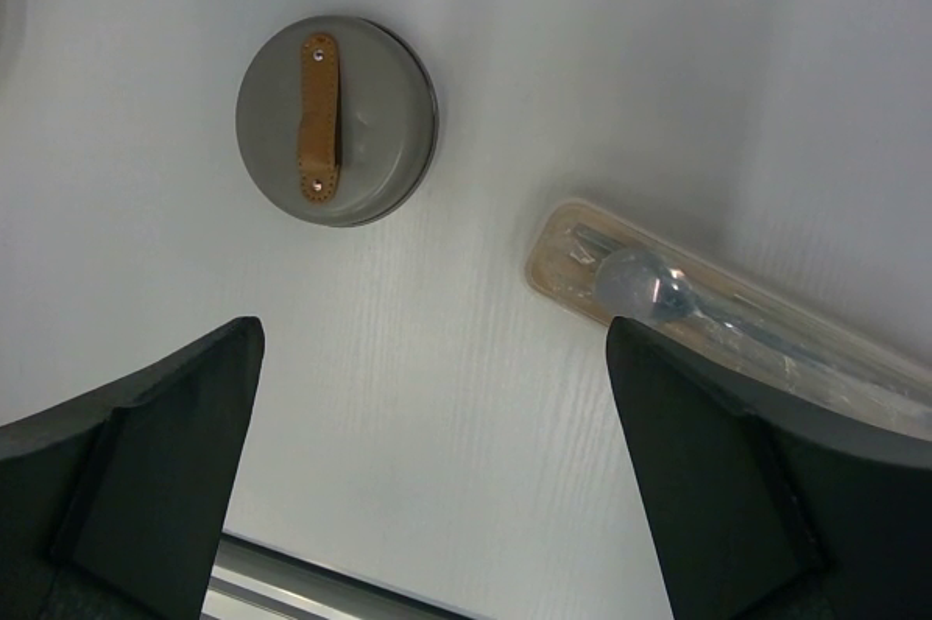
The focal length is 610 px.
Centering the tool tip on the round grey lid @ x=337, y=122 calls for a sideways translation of 4.7 centimeters to the left.
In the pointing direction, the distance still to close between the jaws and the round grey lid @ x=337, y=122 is 16.0 centimeters.
